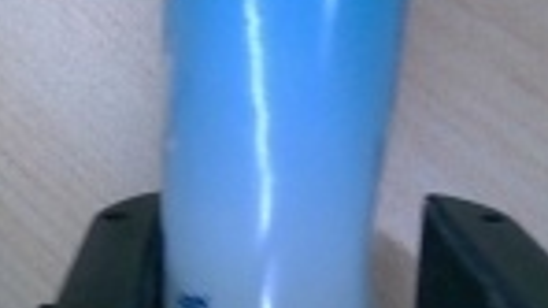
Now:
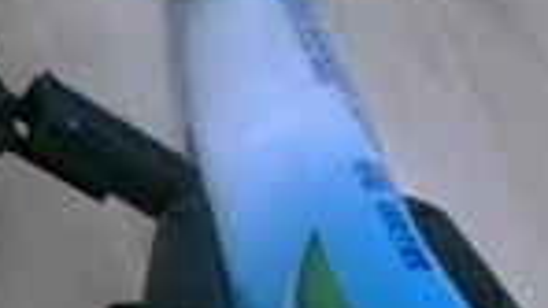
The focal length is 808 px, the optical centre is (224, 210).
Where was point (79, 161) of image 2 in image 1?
moved
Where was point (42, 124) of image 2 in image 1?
moved
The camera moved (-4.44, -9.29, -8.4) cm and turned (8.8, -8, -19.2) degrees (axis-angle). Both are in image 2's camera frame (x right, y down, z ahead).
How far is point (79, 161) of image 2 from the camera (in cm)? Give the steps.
Match in image 1: it moved, so can't triangulate
Depth: about 15.1 cm
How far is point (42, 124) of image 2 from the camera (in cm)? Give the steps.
Match in image 1: it moved, so can't triangulate
Depth: about 14.7 cm
